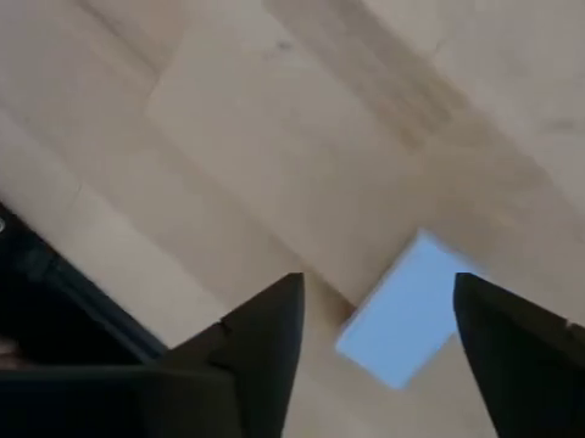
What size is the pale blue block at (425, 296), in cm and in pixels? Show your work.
Real size: about 6.1 cm
Opposite edges: (368, 370), (459, 254)
Size in pixels = sqrt((459 - 368)^2 + (370 - 254)^2) = 147 px
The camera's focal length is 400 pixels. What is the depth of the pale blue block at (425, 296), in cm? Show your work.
Distance from the camera = focal length * real size / size in pixels = 400 * 6.1 / 147 = 16.6 cm
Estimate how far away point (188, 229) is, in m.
0.185
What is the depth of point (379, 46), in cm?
14.4
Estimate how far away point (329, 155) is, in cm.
15.9
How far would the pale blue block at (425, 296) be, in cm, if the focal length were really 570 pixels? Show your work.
Distance from the camera = focal length * real size / size in pixels = 570 * 6.1 / 147 = 23.7 cm
